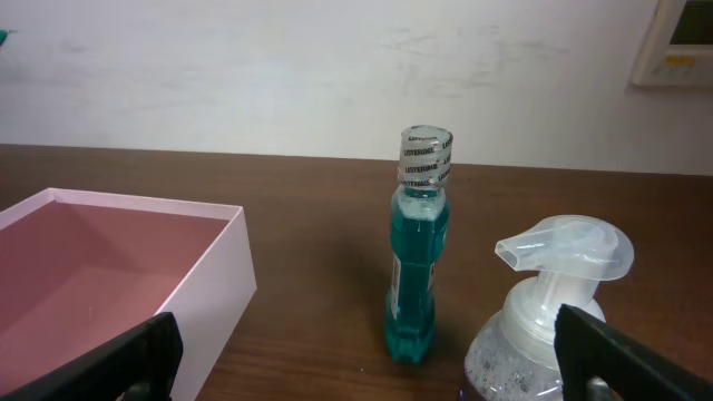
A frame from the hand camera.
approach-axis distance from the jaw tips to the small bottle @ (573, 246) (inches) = 1.9
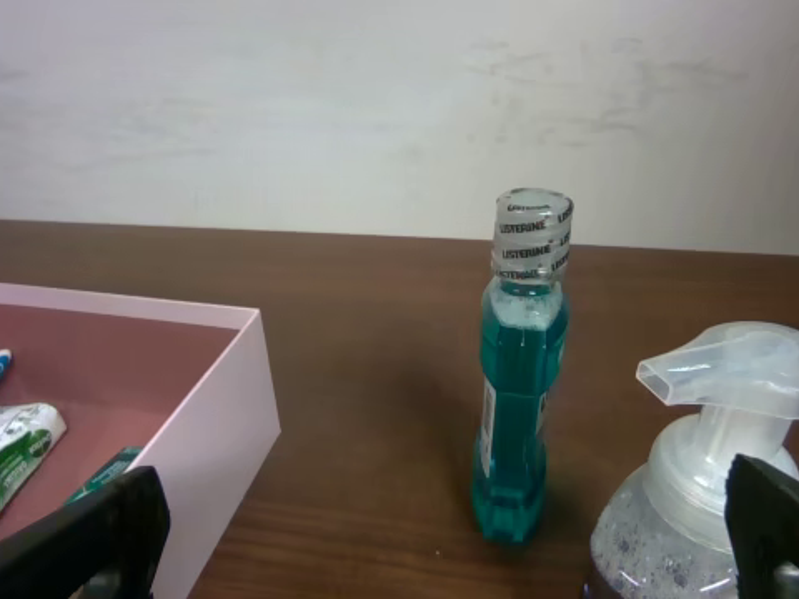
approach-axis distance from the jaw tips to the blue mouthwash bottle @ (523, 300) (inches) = 4.9
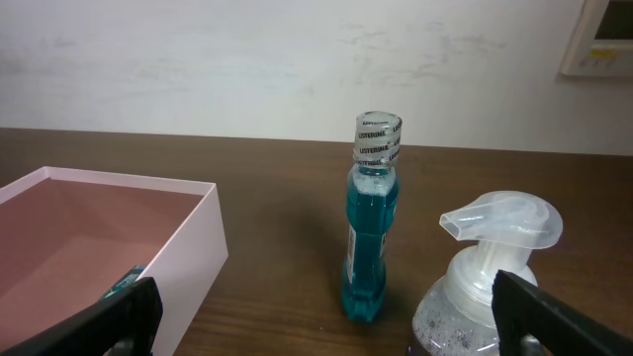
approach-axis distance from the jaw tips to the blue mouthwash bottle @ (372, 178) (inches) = 4.9
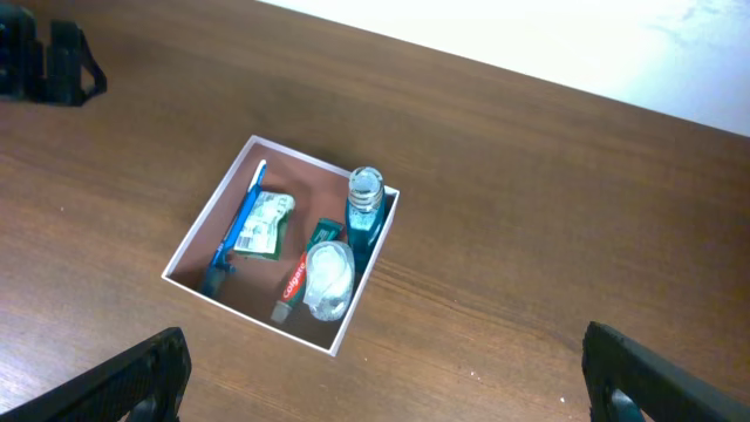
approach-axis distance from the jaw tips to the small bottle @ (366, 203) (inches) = 10.0
